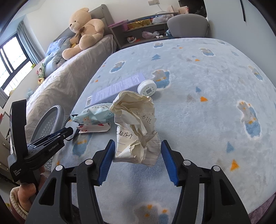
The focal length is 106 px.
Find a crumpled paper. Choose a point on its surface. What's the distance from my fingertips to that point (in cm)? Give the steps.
Where the fingertips would meet: at (139, 144), depth ≈ 12.9 cm
Crumpled paper: at (136, 127), depth ≈ 10.1 cm
Ahead = object depth − fingertip depth = 10.1 − 12.9 = -2.8 cm
Right of the fingertips ≈ -0.3 cm
Down from the fingertips ≈ -2.5 cm
Total distance = √(ahead² + right² + down²) = √((-2.8)² + (-0.3)² + (-2.5)²) = 3.8 cm
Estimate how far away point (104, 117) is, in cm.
17.0
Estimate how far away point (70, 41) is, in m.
1.188
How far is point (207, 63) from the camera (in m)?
0.236
